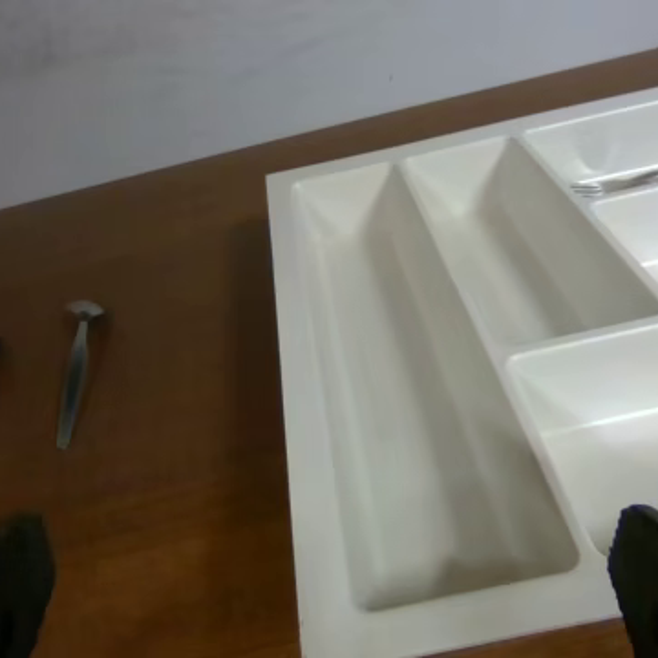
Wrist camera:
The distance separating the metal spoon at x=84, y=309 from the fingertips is 38.1 centimetres.
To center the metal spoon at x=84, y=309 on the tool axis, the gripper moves 18.2 centimetres to the left and 10.2 centimetres down.
